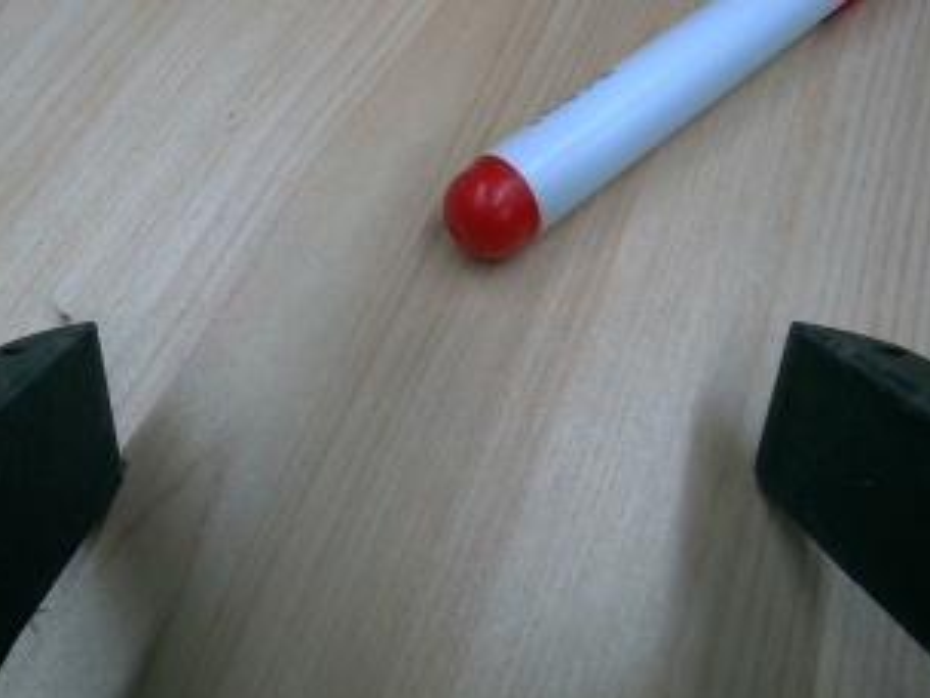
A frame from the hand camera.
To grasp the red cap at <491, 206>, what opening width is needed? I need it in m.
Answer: Somewhere near 0.013 metres.
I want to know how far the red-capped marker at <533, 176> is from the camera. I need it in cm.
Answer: About 9.8 centimetres.
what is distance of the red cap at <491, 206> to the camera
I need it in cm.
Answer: The camera is 9.7 centimetres from the red cap at <491, 206>.
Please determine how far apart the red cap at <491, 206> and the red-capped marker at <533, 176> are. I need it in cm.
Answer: roughly 0.8 centimetres
